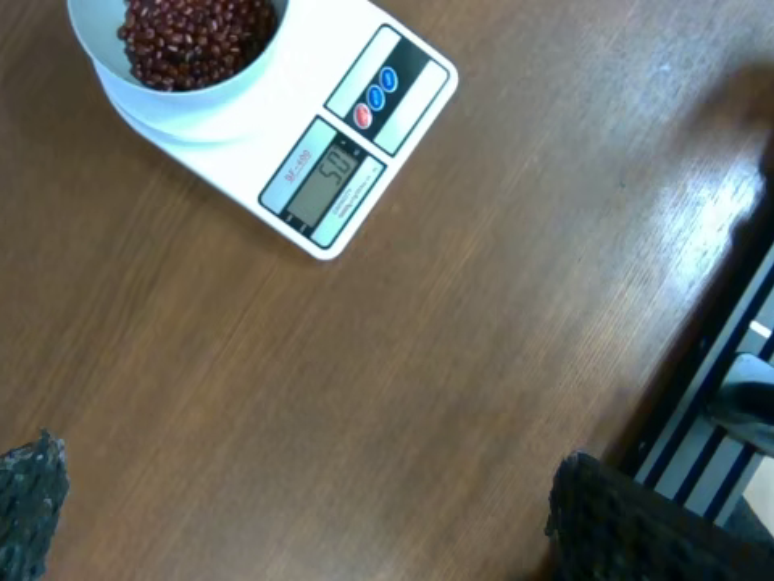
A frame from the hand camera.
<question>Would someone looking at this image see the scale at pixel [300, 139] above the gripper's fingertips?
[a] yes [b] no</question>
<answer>[a]</answer>
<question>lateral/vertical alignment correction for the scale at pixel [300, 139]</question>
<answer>left by 1.0 cm, up by 1.3 cm</answer>
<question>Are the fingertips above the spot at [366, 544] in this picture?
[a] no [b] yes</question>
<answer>[b]</answer>
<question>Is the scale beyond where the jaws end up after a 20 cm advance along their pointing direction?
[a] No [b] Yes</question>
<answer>[b]</answer>
